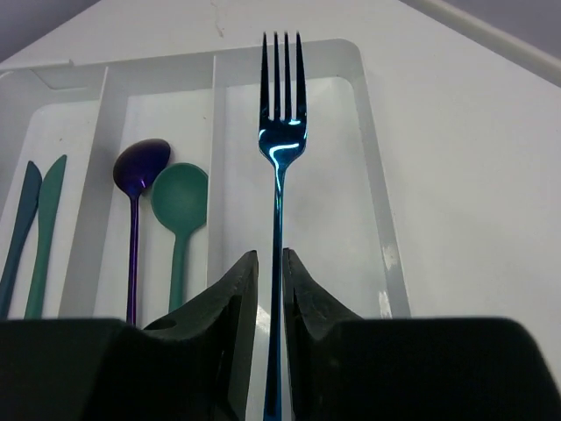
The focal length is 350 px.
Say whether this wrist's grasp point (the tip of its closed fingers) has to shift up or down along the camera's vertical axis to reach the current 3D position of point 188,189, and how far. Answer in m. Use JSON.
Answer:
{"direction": "up", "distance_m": 0.034}

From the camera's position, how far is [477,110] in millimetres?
254

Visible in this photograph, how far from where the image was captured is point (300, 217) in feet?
0.733

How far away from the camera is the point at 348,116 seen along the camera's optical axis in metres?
0.253

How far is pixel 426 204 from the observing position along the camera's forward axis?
22.4 centimetres

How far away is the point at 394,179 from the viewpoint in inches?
9.21

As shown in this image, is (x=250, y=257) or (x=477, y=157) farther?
(x=477, y=157)

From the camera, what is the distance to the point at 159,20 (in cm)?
31.9

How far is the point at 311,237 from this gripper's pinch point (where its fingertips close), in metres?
0.072

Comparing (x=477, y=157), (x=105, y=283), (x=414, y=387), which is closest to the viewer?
(x=414, y=387)

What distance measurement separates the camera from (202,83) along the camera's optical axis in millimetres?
266

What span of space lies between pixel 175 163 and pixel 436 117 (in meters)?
0.189

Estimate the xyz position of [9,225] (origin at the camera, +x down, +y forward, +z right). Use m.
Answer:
(0.009, 0.235, -0.187)

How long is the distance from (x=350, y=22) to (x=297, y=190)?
0.175 metres

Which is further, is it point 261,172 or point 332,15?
point 332,15

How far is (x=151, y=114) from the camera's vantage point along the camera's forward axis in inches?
10.42

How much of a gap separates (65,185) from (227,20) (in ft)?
0.655

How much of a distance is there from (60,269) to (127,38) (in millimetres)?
216

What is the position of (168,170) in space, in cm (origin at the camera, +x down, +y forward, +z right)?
(-2.8, 22.4, -7.4)

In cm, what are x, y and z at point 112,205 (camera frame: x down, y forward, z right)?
(-0.5, 23.5, -11.6)

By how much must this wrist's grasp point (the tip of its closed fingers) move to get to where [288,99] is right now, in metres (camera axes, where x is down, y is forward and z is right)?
(-0.072, 0.013, 0.008)

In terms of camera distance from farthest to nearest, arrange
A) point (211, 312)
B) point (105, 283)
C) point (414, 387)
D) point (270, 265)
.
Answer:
1. point (105, 283)
2. point (270, 265)
3. point (211, 312)
4. point (414, 387)

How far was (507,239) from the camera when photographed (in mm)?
211

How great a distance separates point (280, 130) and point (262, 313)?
0.328 feet

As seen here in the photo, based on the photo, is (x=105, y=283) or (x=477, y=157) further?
(x=477, y=157)

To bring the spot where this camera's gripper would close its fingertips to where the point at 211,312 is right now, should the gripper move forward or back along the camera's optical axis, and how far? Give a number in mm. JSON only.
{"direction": "back", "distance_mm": 68}
